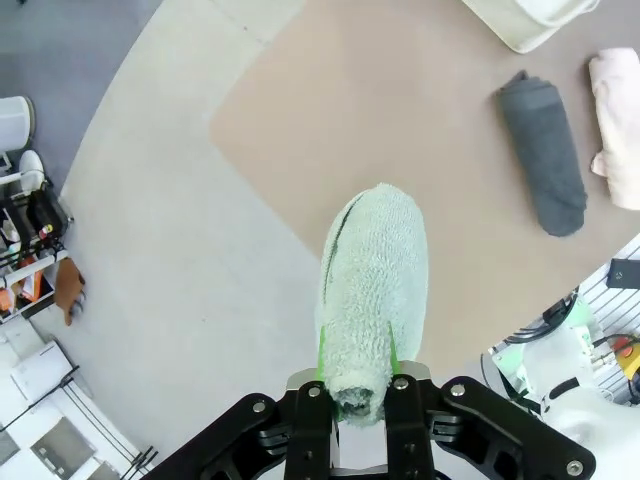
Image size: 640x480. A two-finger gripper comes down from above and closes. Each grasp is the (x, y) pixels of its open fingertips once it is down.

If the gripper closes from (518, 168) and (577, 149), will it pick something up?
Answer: Yes

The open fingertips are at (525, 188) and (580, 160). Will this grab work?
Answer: Yes

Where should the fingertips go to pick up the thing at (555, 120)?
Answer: [[518, 168], [577, 148]]

